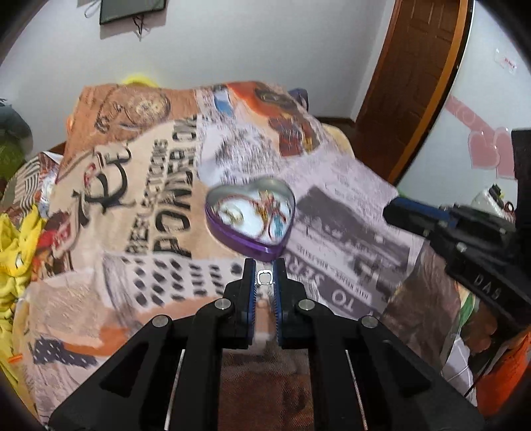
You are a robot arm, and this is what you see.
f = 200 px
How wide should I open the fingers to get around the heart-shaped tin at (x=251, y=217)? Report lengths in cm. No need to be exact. 9 centimetres.
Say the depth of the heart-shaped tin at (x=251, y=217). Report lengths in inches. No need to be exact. 9 inches.
